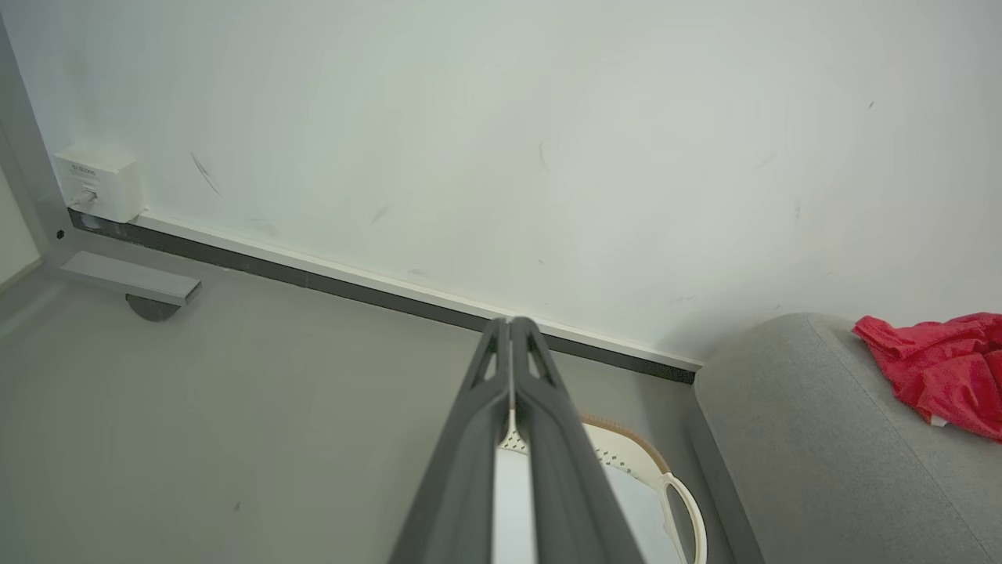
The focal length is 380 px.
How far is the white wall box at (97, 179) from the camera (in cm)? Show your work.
True size ≈ 10.8 cm
Edges: (90, 145), (107, 219)
Size in pixels = √((107 - 90)² + (219 - 145)²) = 76 px
Distance from the camera = focal length · true size / size in pixels = 380 · 10.8 / 76 = 54.0 cm
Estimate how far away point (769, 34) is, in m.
0.455
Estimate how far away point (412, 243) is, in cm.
64.7
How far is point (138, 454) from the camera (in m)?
0.427
